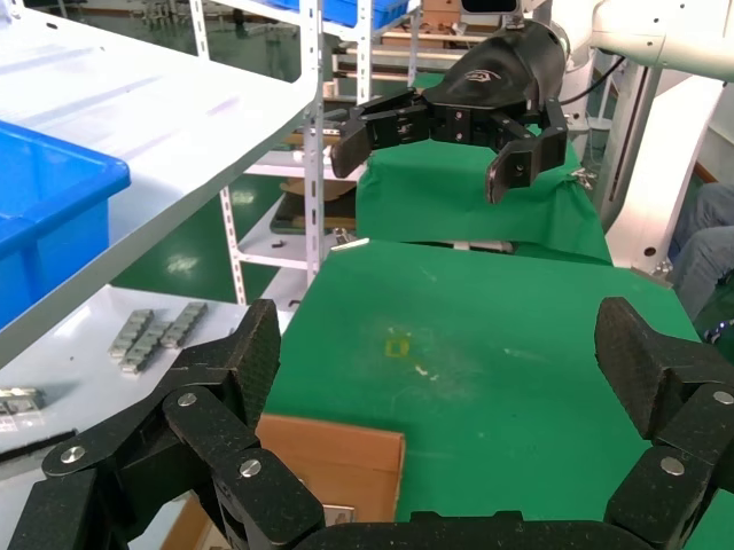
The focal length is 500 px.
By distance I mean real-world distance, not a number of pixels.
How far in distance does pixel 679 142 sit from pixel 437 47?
191.1 centimetres

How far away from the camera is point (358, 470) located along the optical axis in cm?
53.2

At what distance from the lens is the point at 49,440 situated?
0.674 metres

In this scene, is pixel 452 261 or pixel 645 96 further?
pixel 645 96

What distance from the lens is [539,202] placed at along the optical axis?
142.9cm

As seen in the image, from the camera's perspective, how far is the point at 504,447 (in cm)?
56.7

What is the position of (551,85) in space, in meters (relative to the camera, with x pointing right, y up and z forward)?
(0.150, 0.155, 0.398)

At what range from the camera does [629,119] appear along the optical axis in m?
1.767

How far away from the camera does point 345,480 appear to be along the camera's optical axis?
1.729ft

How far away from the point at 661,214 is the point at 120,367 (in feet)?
6.174

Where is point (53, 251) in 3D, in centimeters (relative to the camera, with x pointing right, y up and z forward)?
(-18.7, 1.4, 31.0)

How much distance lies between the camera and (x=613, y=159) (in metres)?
1.909

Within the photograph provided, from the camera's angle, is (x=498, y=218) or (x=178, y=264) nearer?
(x=498, y=218)

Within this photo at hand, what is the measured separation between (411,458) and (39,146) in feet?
1.468

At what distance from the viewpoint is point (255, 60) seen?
4.532 meters

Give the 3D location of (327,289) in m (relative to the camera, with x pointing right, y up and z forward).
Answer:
(-0.064, -0.024, 0.837)

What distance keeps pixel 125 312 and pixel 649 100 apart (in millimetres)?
1724

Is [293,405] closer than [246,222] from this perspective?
Yes

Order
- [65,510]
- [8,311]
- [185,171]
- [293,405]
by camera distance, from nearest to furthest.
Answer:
[65,510] → [8,311] → [185,171] → [293,405]

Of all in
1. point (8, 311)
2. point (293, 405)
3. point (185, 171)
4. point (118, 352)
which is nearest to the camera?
point (8, 311)

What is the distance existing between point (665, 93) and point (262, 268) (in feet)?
5.910

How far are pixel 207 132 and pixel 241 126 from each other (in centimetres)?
4.4

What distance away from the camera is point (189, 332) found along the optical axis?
0.906 m
